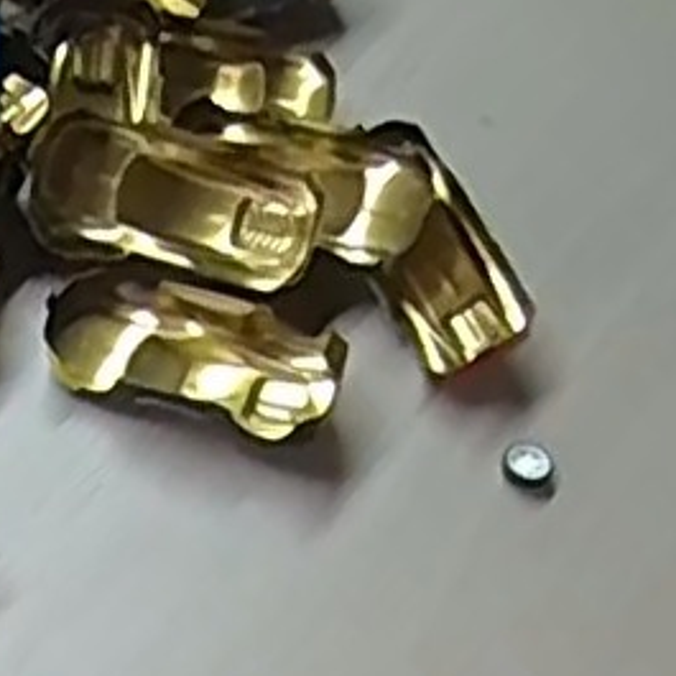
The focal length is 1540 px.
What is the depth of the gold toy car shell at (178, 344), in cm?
33.8
